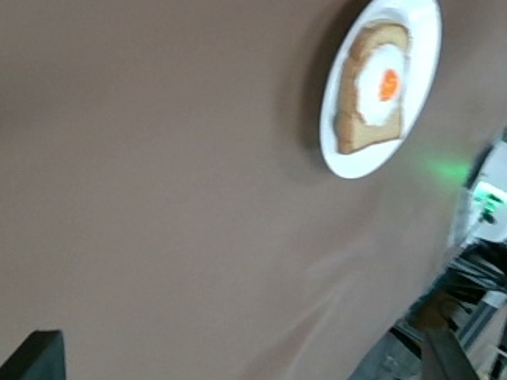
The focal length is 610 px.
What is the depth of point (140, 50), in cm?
41.9
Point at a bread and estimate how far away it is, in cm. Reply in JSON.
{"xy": [357, 135], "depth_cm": 63.8}
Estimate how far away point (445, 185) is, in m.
1.046
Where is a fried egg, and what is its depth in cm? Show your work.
Pixel: (381, 75)
Endpoints: (373, 126), (384, 45)
Size in the image = sqrt((384 - 373)**2 + (126 - 45)**2) = 82 px
Physical size ~ 8.8 cm
Distance = focal length * physical size / size in the image = 610 * 8.8 / 82 = 65.5 cm
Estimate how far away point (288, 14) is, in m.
0.535
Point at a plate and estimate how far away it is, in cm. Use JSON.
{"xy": [409, 5], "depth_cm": 64.8}
